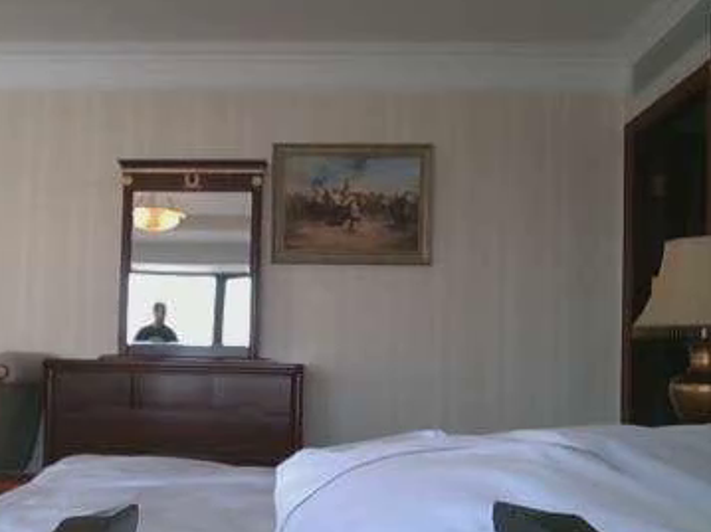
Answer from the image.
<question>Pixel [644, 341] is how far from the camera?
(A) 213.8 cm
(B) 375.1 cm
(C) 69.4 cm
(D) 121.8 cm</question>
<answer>B</answer>
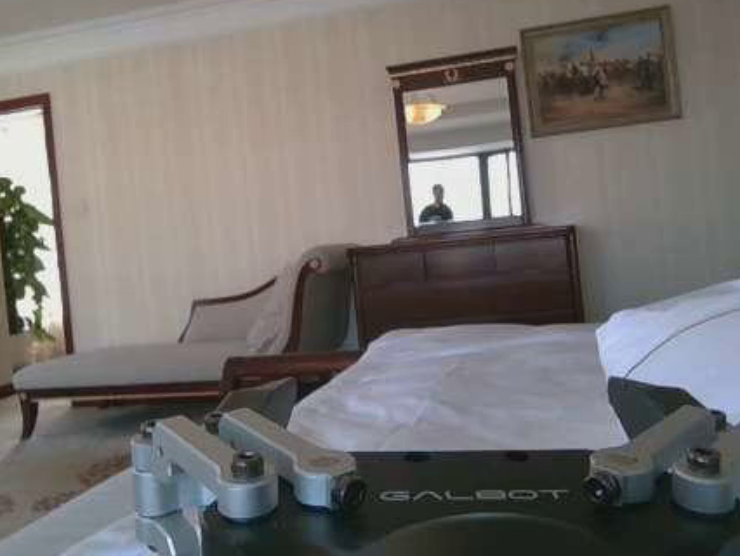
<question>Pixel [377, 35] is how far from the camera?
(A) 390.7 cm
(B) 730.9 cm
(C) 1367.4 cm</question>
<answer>A</answer>
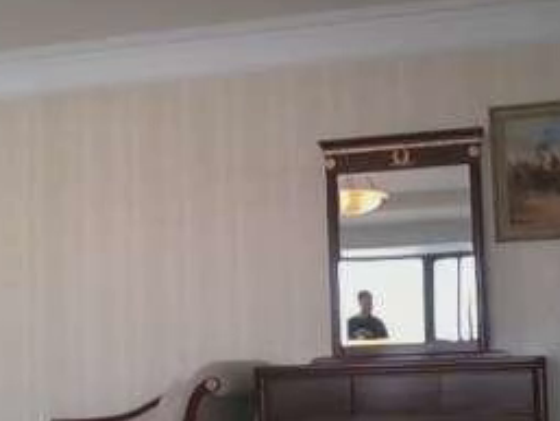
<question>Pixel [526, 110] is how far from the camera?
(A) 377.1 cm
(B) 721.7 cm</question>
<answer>A</answer>
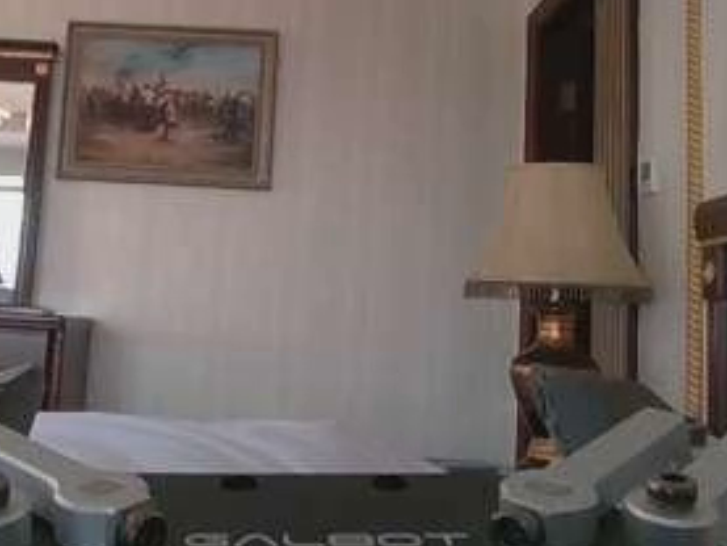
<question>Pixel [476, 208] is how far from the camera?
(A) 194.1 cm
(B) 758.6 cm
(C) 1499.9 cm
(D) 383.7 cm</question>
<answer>D</answer>
